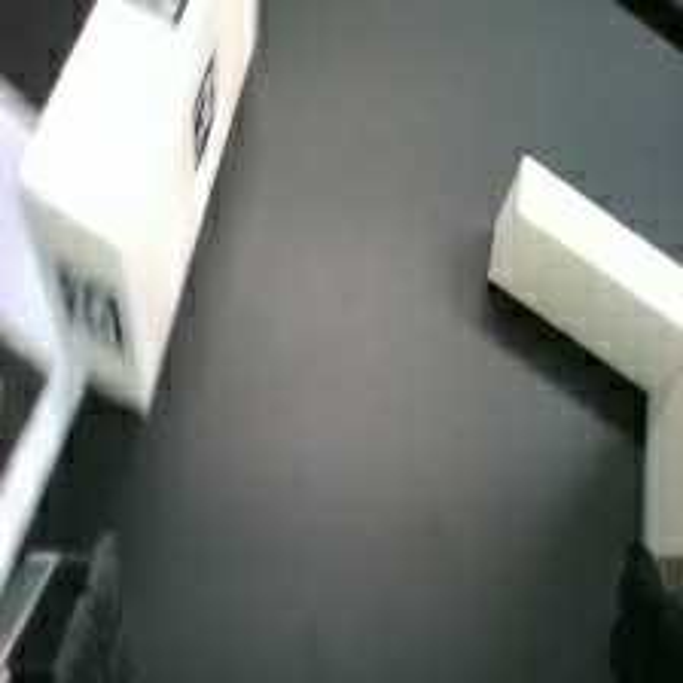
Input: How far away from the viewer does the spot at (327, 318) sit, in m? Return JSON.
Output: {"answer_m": 0.212}
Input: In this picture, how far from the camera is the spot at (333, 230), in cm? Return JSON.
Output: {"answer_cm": 22.7}
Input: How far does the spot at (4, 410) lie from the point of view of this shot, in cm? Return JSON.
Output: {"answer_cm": 17.2}
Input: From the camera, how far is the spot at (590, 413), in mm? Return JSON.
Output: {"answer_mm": 224}
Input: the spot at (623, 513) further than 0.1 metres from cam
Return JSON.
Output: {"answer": true}
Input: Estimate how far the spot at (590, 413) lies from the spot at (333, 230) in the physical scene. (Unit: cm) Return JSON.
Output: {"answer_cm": 12.8}
